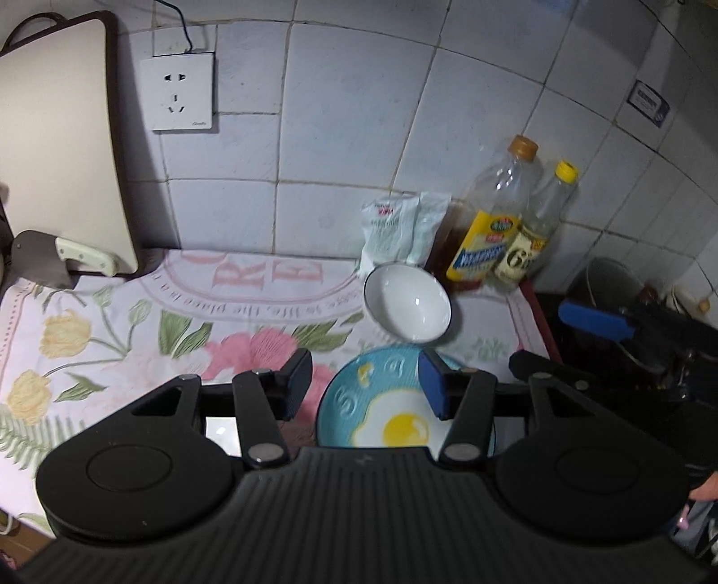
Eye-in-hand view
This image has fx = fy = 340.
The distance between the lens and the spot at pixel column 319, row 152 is 0.380 meters.
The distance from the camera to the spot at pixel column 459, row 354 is 0.444 meters.
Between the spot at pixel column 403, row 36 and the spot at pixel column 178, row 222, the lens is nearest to the spot at pixel column 403, row 36.
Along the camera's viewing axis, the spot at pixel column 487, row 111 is 0.350 meters out.
